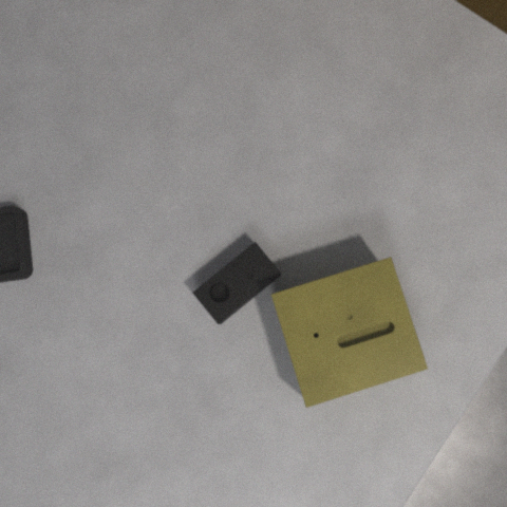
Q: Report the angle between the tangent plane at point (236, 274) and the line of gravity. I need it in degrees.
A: 90
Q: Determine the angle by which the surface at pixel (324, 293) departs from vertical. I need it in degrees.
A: 90
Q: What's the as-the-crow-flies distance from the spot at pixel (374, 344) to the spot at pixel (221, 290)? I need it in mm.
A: 168
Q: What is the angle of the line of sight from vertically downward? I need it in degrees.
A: 7
